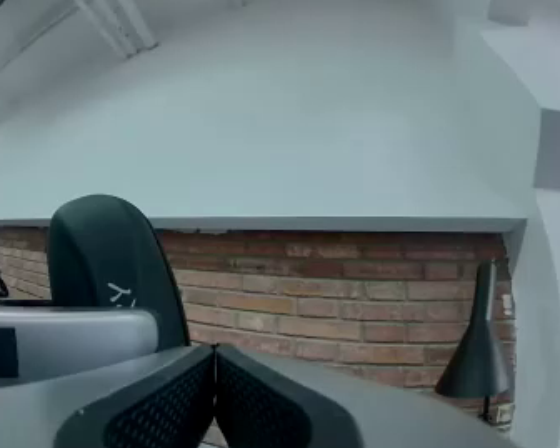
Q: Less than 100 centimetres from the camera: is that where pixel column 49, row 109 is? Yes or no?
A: No
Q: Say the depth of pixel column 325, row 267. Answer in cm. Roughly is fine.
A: 77 centimetres
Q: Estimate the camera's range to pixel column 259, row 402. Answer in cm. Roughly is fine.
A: 8 centimetres
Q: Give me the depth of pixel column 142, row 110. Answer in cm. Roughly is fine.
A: 113 centimetres
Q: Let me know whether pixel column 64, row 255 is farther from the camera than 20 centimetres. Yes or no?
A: No
